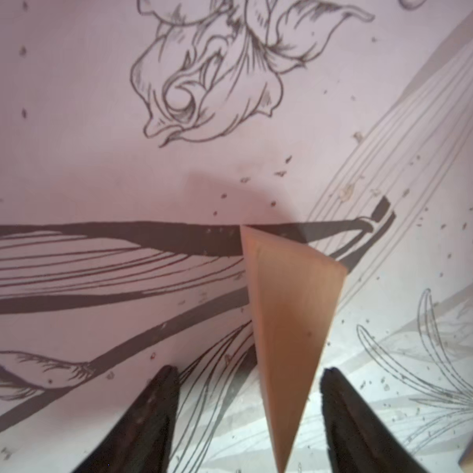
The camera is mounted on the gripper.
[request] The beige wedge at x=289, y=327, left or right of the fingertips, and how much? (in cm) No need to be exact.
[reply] 1 centimeter right
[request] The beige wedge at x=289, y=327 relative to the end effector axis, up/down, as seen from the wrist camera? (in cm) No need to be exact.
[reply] 4 centimeters up
